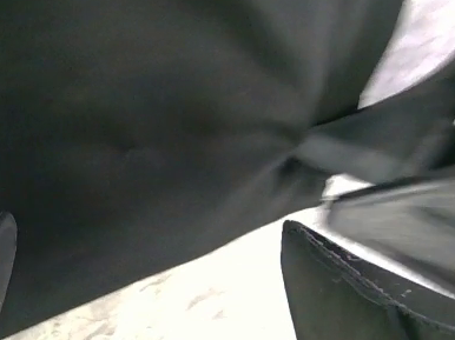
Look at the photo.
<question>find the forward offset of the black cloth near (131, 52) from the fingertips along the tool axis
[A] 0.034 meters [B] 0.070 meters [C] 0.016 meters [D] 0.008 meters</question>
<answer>[B]</answer>
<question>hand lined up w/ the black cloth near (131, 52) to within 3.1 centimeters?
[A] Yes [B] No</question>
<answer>[A]</answer>
